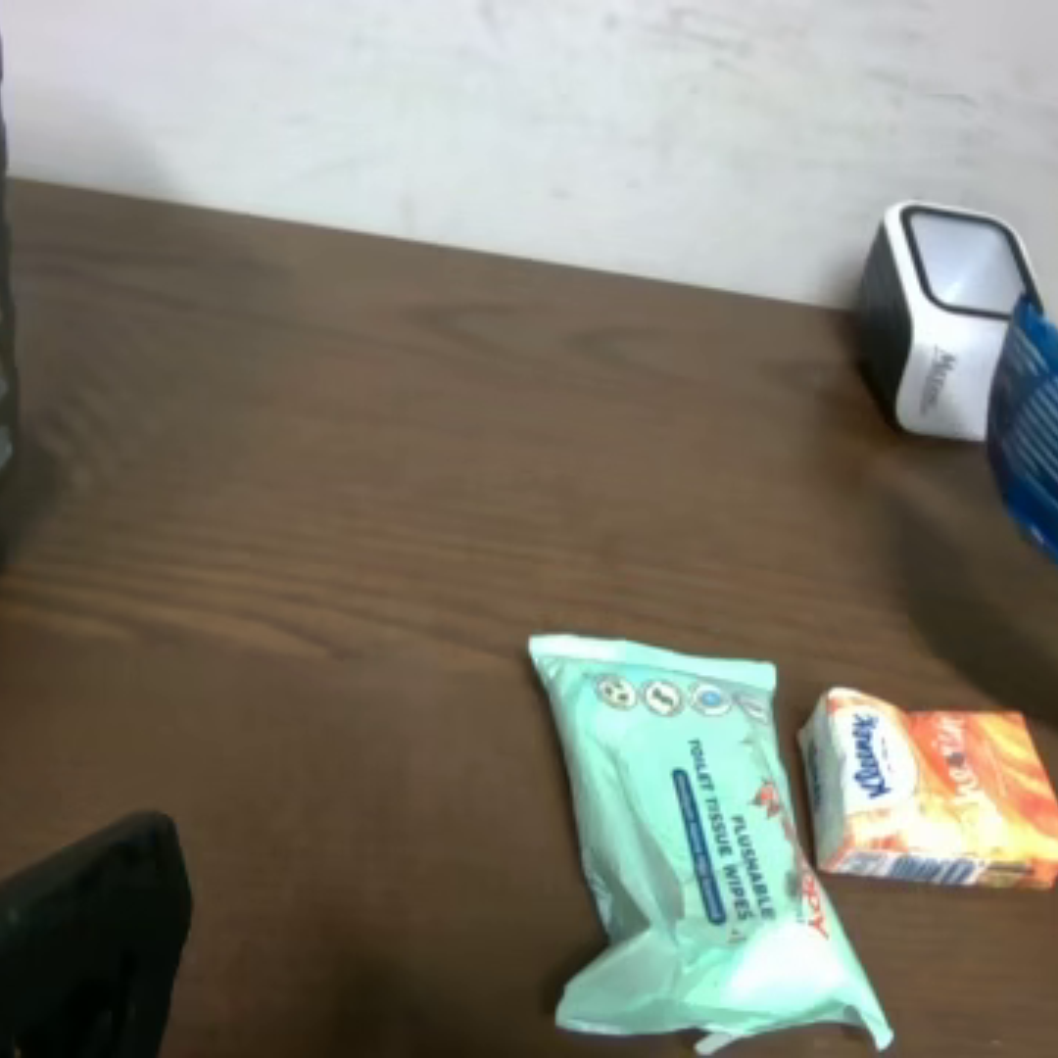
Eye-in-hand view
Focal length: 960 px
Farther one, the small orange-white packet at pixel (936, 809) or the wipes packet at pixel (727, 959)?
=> small orange-white packet
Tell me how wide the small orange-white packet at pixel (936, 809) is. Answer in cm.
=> 5.1
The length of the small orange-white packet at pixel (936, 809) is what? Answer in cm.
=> 7.3
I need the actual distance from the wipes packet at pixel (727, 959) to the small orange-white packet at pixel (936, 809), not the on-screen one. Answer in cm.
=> 8.3
